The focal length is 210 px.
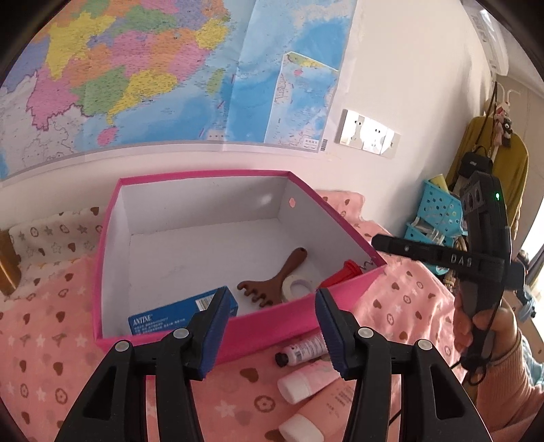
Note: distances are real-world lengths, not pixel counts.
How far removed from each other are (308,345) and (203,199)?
0.266 m

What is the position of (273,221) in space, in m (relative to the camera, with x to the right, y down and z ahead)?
(0.001, -0.035, 0.419)

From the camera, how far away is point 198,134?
294 mm

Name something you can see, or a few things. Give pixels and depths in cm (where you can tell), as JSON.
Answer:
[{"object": "pink box", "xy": [112, 238], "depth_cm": 18.4}, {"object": "brown wooden rake", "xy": [268, 286], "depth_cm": 27.7}, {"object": "tape roll", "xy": [297, 287], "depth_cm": 30.0}, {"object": "small black-capped tube", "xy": [305, 349], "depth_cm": 20.9}, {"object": "blue carton", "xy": [170, 316], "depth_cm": 16.2}, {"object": "red corkscrew", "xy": [343, 275]}]

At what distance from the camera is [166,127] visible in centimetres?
26.2

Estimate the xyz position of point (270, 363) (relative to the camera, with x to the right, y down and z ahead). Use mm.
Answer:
(-3, 139, 204)

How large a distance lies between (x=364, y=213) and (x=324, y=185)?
23.4 cm

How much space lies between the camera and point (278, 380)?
0.588 ft

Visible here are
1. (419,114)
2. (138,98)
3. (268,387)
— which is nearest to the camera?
(268,387)

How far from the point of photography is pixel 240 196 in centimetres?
35.6

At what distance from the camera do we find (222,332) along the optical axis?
0.300ft

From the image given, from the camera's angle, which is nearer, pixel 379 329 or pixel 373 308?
pixel 379 329

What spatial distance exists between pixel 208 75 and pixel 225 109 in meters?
0.067

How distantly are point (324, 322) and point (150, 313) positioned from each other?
15.2 centimetres

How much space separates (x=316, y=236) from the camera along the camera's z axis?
33.4cm

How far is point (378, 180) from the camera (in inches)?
22.34

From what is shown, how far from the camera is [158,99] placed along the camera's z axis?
22.8 centimetres

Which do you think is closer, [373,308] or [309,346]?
[309,346]
